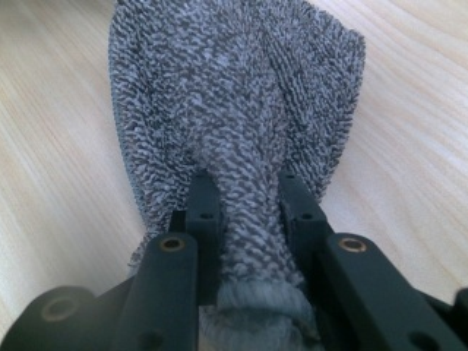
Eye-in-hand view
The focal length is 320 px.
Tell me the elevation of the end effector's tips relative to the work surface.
~2.8 cm
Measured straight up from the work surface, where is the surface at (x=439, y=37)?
~0.0 cm
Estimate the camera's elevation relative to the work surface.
~13.5 cm
